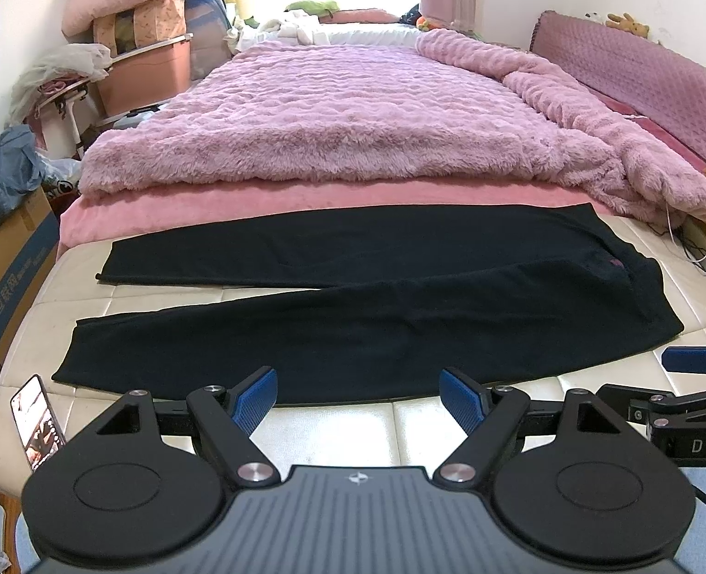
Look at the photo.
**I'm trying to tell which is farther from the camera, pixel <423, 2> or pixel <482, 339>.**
pixel <423, 2>

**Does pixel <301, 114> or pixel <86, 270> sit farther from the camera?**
pixel <301, 114>

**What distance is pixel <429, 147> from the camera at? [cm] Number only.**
54.3

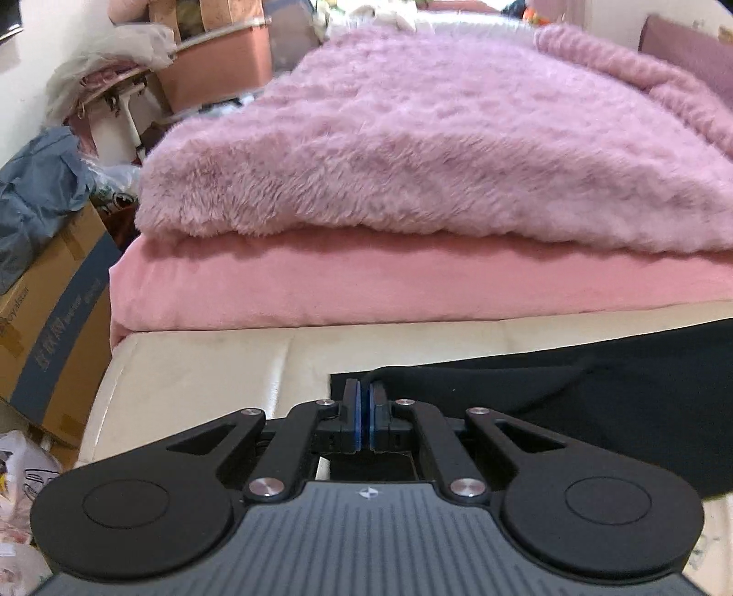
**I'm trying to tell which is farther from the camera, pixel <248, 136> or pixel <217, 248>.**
pixel <217, 248>

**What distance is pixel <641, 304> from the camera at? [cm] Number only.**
26.5

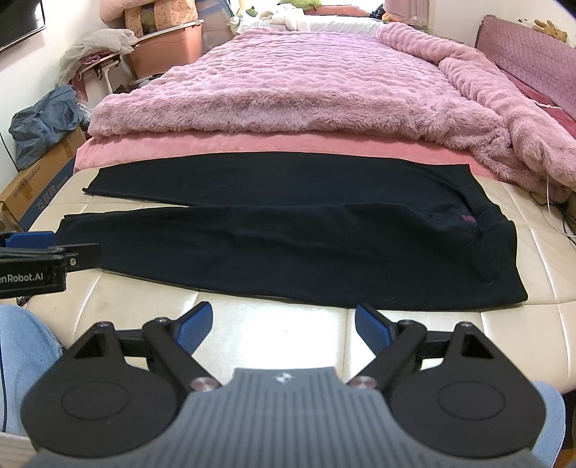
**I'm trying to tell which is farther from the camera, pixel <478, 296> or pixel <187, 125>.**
pixel <187, 125>

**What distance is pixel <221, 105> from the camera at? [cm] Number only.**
58.7

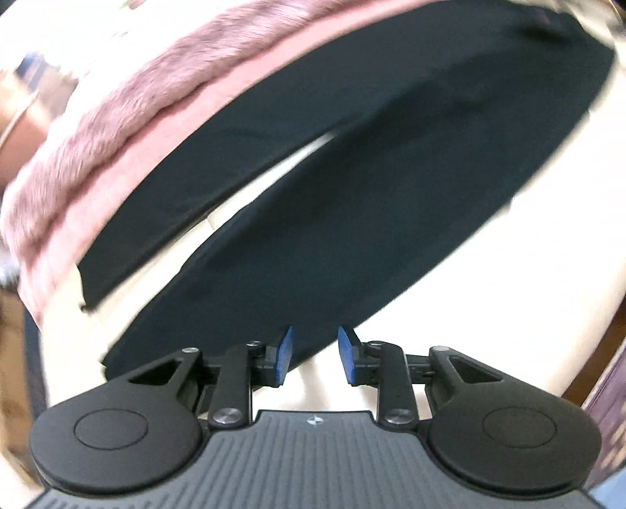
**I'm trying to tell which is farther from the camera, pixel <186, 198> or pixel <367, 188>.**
pixel <186, 198>

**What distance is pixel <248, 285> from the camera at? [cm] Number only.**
21.3

